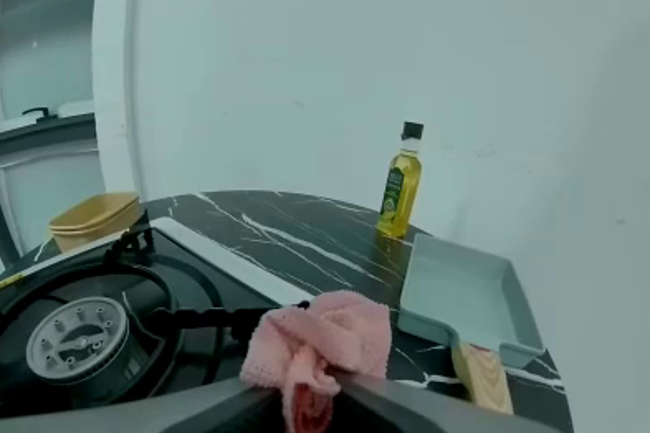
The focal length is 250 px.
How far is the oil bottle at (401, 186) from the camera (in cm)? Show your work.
True span ≈ 20.6 cm
Opposite edges: (390, 234), (416, 123)
Span in pixels = √((416 − 390)² + (234 − 123)²) = 114 px
Depth = focal length × true span / span in pixels = 250 × 20.6 / 114 = 45.2 cm
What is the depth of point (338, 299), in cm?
11.3
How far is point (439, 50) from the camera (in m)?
0.62
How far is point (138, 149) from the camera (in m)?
0.69
